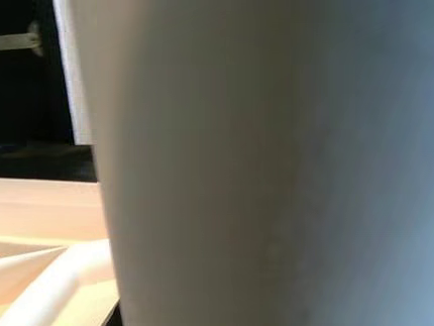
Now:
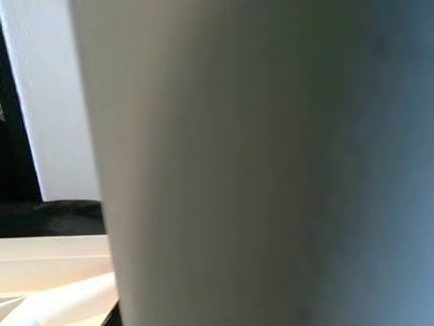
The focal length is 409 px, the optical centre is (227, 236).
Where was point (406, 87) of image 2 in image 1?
out of view
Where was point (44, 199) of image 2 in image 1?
[77, 142]
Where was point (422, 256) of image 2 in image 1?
out of view
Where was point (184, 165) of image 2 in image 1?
out of view
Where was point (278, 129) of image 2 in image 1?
out of view
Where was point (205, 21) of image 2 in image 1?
out of view
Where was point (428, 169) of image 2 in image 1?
out of view
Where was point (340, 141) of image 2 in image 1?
out of view
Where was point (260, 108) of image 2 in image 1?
out of view
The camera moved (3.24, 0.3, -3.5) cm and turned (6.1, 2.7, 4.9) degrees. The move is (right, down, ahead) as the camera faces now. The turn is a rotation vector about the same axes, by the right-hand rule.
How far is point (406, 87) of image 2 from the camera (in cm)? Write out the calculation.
Match in image 1: out of view, so can't triangulate
Depth by eye ≈ 3.9 cm
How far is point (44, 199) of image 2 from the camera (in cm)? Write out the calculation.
Match in image 1: (77, 142)
Lens distortion: small
With the camera's turn undone = (77, 142) rotated by (-6.1, -2.7, -4.9) degrees = (52, 199)
Shift in x = 52 − 44 = 8 px, too small to triangulate
Depth by eye ≈ 69.9 cm
